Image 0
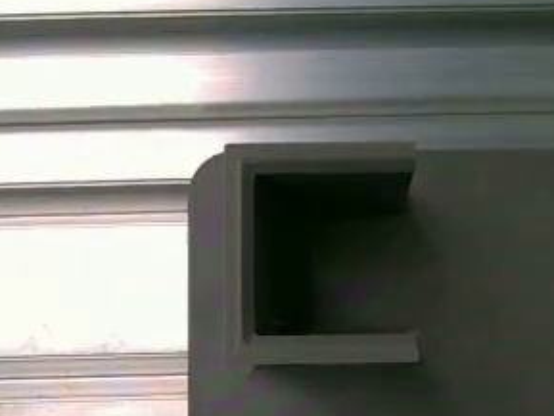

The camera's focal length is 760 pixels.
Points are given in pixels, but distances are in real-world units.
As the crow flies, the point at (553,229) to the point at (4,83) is 132 mm.
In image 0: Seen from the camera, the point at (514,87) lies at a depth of 180 mm.
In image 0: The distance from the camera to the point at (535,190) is 168 mm.
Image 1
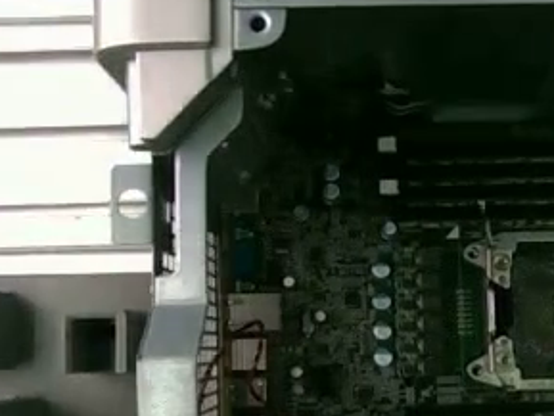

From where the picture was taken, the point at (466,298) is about 352 mm away.
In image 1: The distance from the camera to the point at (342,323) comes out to 357 mm.
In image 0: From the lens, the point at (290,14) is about 188 mm away.
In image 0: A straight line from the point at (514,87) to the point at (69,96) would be 105 mm long.
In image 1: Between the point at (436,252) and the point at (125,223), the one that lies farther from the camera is the point at (436,252).
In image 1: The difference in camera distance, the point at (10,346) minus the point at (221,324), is 54 mm.
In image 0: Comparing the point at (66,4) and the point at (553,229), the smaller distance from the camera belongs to the point at (553,229).
